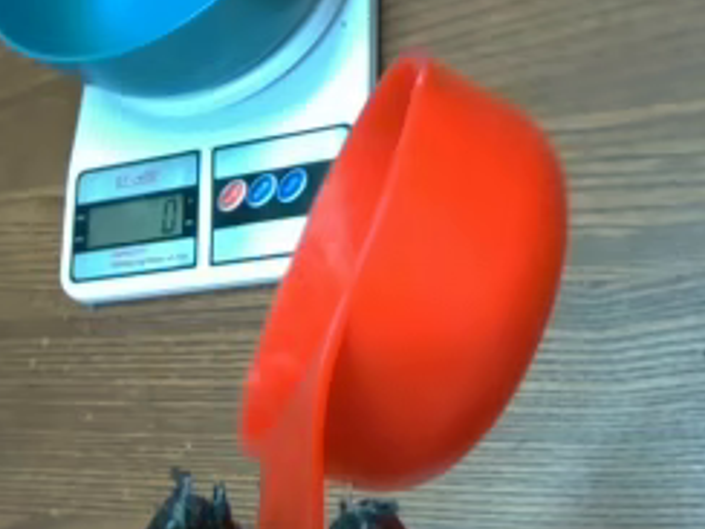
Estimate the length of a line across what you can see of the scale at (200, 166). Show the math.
True span: about 18.0 cm
Opposite edges: (61, 271), (377, 37)
Apparent span = sqrt((377 - 61)^2 + (271 - 37)^2) = 393 px
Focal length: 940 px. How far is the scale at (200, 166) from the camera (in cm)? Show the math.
Depth = focal length * true span / apparent span = 940 * 18.0 / 393 = 43.1 cm
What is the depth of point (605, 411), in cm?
33.0
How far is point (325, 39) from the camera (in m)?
0.422
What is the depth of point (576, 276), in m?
0.356
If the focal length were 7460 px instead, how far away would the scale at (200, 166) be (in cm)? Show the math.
Depth = focal length * true span / apparent span = 7460 * 18.0 / 393 = 341.7 cm
